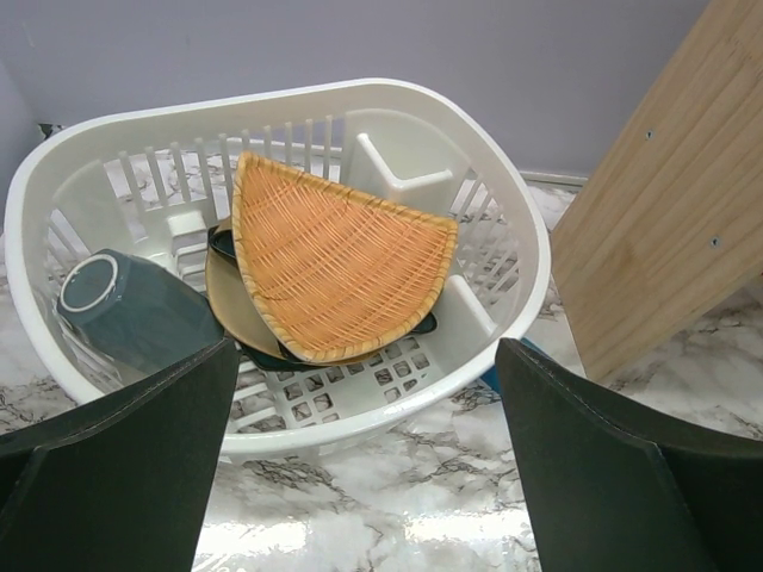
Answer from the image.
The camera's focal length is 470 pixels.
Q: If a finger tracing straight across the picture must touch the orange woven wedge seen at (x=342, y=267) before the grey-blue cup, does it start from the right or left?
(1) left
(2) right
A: (2)
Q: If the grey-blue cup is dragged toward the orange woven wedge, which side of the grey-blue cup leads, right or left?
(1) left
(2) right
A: (2)
